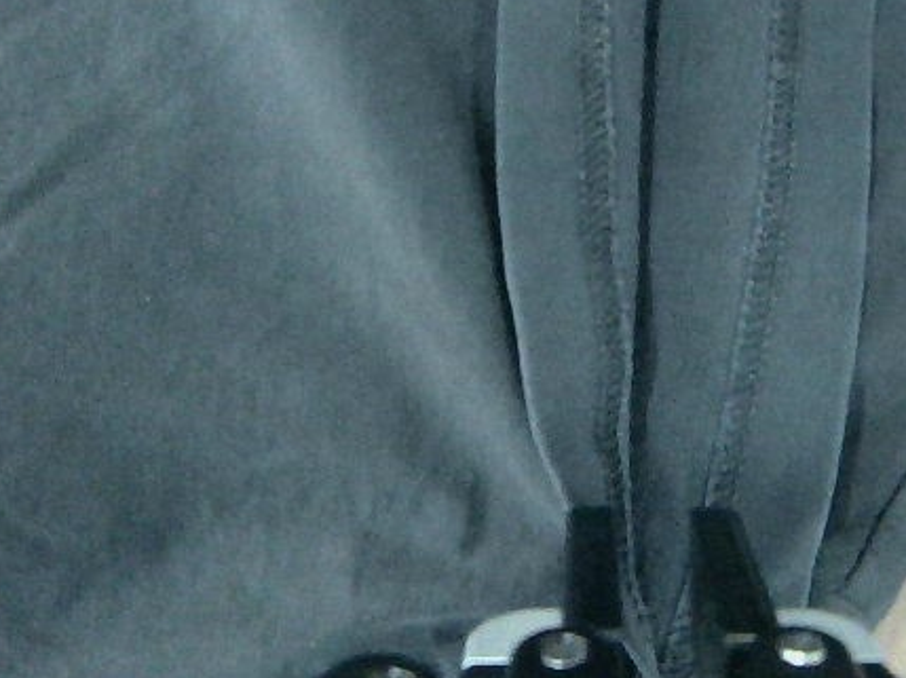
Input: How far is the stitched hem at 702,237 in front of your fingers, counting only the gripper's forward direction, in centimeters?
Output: Still 5.1 centimeters.
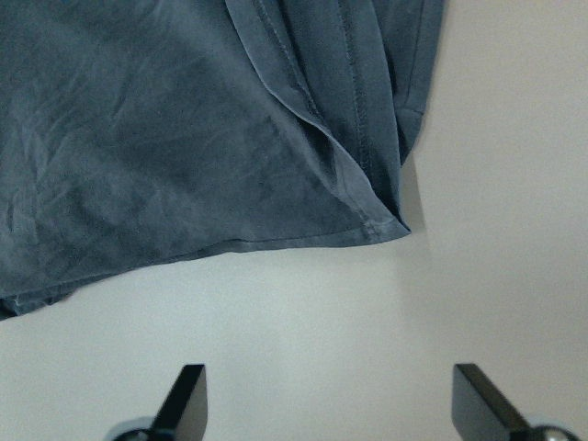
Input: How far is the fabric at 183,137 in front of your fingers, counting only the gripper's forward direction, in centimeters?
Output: Still 13.3 centimeters.
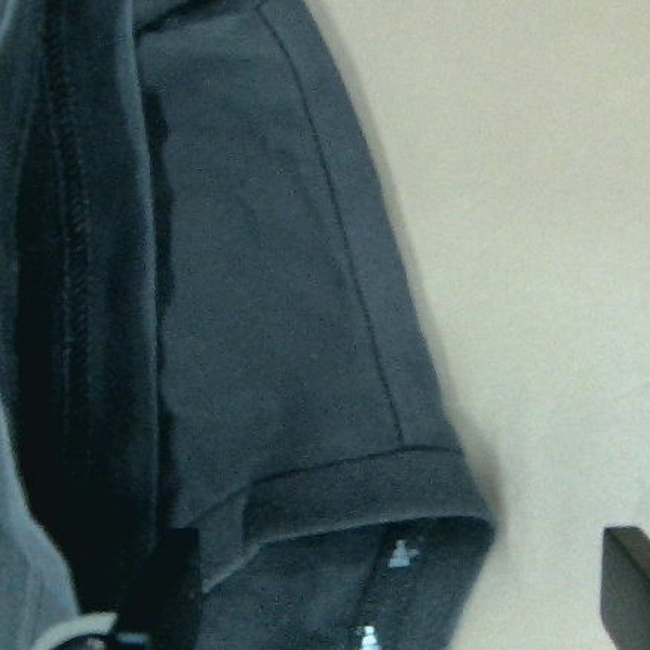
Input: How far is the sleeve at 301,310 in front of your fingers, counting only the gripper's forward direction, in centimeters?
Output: Still 6.5 centimeters.
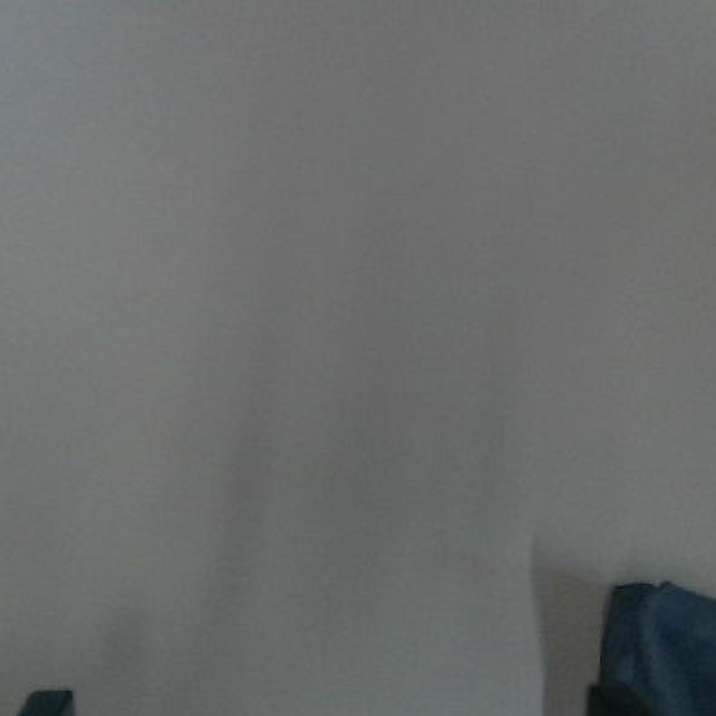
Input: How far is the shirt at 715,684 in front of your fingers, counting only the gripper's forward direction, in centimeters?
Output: Still 7.2 centimeters.
